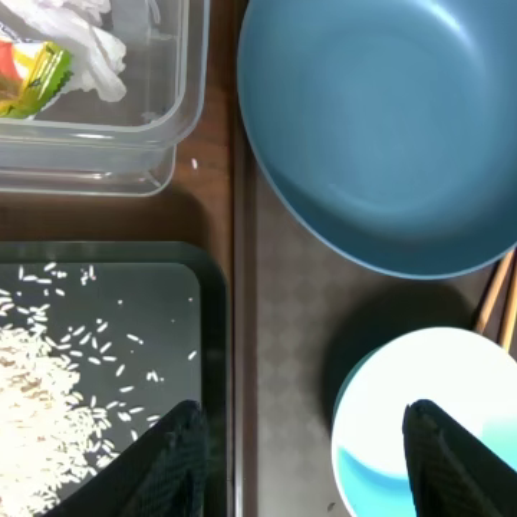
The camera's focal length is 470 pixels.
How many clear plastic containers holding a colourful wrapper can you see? There is one.
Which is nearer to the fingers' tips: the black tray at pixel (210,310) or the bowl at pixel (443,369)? the black tray
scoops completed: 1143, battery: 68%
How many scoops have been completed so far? 1143 scoops
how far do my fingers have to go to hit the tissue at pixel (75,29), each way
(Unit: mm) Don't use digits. ninety-seven millimetres left, seventy-four millimetres up, one hundred fifty-one millimetres forward
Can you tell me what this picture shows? It is a view from above of a dark tray with white rice on it, a clear plastic container holding a crumpled tissue and a wrapper, a large blue bowl, and a smaller white and light blue round dish, with two dark gripper fingers at the bottom.
